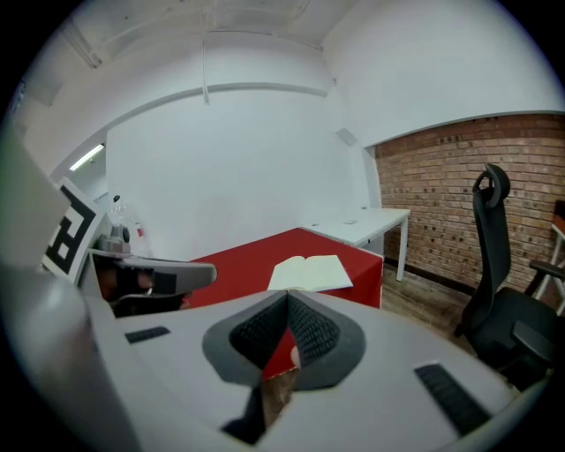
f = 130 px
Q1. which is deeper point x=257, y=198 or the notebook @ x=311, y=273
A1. point x=257, y=198

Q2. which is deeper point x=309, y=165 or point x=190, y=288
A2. point x=309, y=165

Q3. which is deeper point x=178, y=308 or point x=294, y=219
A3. point x=294, y=219

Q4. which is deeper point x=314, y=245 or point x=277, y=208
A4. point x=277, y=208

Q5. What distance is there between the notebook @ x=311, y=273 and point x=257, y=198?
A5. about 76.6 cm

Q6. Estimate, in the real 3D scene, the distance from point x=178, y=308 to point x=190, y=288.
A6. about 4.9 cm

